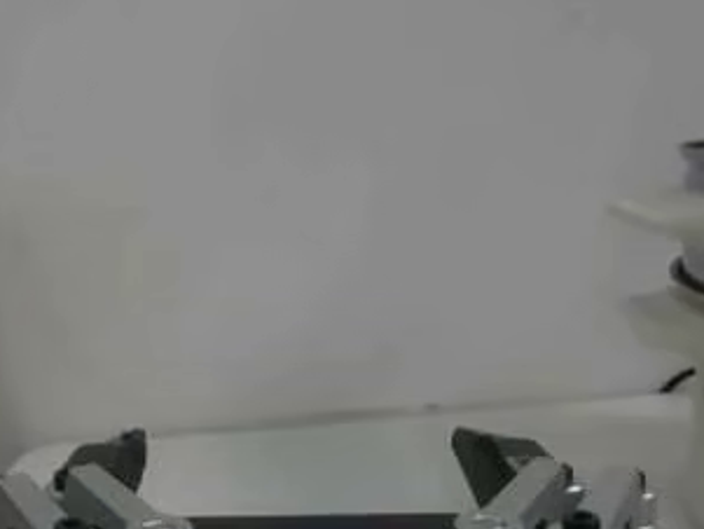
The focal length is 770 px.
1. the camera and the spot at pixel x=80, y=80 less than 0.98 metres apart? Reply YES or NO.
YES
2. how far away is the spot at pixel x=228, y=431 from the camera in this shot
Somewhere near 0.659 metres.
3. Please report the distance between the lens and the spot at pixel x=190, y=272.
Looks like 0.651 metres.
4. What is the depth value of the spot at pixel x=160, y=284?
Maybe 0.650 metres.
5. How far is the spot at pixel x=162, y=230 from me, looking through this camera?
Maybe 0.642 metres.
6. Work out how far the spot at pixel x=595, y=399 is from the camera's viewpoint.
That's 0.707 metres.
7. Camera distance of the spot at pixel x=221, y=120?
It's roughly 0.630 metres from the lens.
